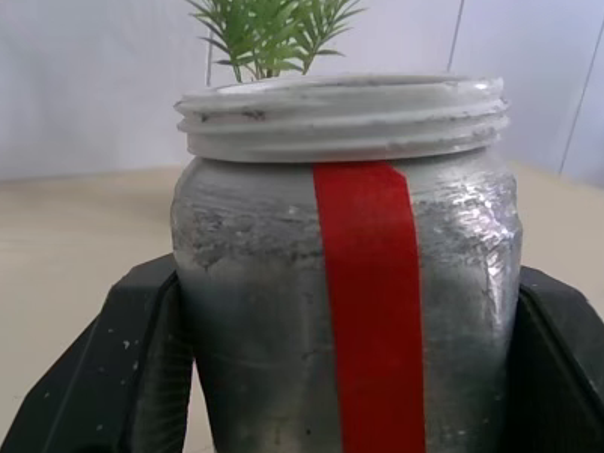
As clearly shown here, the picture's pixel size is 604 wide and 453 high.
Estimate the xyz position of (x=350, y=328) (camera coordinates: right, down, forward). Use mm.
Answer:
(5, 11, 66)

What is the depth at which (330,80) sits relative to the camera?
74 millimetres

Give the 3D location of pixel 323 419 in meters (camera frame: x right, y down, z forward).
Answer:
(0.002, 0.023, 0.070)

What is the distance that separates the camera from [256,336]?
2.76 inches

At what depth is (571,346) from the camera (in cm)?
6.8

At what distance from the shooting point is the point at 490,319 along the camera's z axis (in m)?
0.071

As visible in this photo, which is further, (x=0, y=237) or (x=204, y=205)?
(x=0, y=237)

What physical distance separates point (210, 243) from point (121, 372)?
1.8 cm

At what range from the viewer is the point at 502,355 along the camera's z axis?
7.4cm

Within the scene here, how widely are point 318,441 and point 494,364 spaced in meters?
0.023

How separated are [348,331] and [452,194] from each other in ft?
0.064

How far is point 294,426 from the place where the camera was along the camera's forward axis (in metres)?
0.072

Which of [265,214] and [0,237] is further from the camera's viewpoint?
[0,237]

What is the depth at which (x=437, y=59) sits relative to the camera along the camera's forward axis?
85.4 centimetres

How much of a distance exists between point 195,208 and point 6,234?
46.7cm

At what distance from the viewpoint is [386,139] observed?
0.068m

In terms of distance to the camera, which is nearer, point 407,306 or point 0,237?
point 407,306

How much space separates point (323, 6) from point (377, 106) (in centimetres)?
48.1

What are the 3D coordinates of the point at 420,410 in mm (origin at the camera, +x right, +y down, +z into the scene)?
(14, 21, 69)

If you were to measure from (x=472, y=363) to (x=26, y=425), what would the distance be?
0.050 metres

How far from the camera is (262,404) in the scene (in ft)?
0.241
